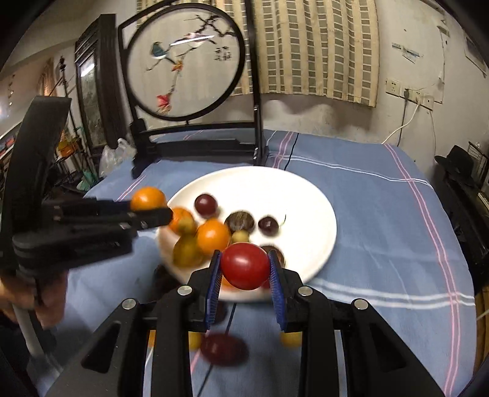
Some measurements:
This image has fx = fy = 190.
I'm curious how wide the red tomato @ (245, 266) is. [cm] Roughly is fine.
3cm

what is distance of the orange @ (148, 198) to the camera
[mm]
156mm

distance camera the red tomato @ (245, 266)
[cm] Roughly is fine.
10cm

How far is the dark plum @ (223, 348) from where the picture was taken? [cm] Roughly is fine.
13cm

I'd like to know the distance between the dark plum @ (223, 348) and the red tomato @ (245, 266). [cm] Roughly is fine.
10cm

